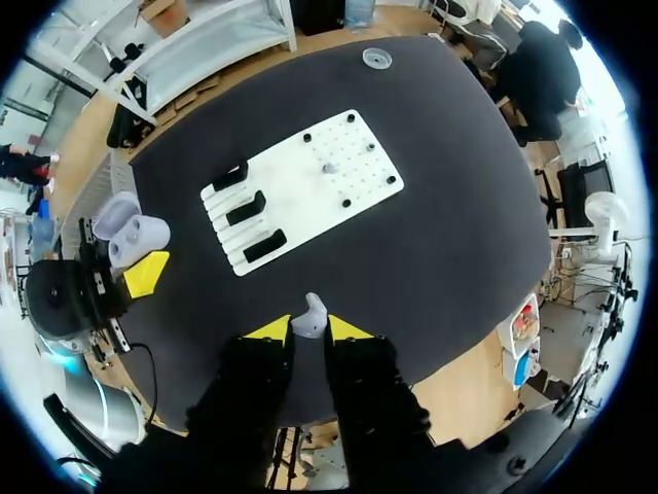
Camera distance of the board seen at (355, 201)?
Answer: Close to 316 millimetres.
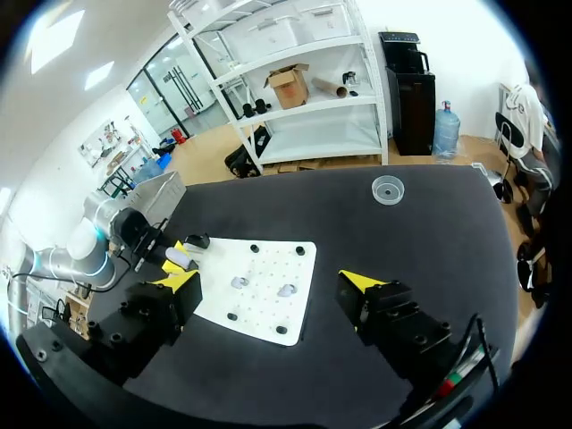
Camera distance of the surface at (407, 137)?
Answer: Close to 1151 millimetres.
